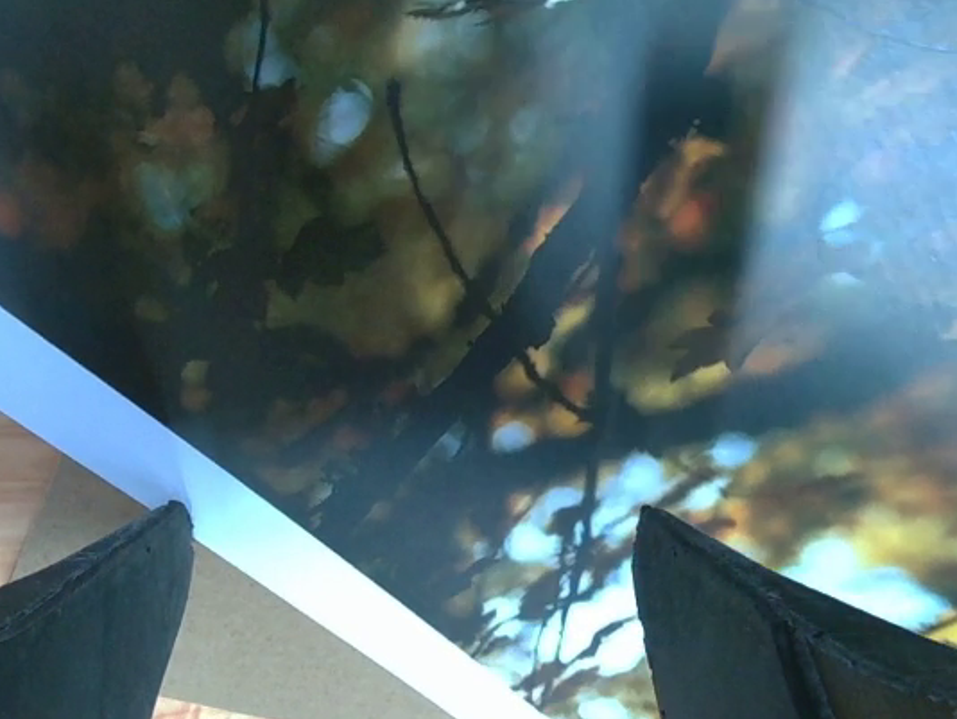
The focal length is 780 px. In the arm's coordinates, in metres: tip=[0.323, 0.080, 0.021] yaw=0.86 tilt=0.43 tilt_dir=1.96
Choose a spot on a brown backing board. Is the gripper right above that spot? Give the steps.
Brown backing board: pixel (251, 646)
Going straight down, the gripper lands at: (398, 492)
Gap right in the picture ≈ -0.033 m
Gap up in the picture ≈ -0.039 m
Picture right, in the arm's axes = (cos(yaw), sin(yaw)) = (cos(0.86), sin(0.86)) = (0.652, 0.758)
Picture up, in the arm's axes = (-sin(yaw), cos(yaw)) = (-0.758, 0.652)
Move = gap right × picture right + gap up × picture up = -0.033 × (0.652, 0.758) + (-0.039) × (-0.758, 0.652) = (0.008, -0.050) m
Target = tip + move = (0.323, 0.080) + (0.008, -0.050) = (0.331, 0.030) m
Length of the move = √(0.008² + (-0.050)²) = 0.051 m
Lined up (within 0.02 m)? 0.051 ≥ 0.02, so no
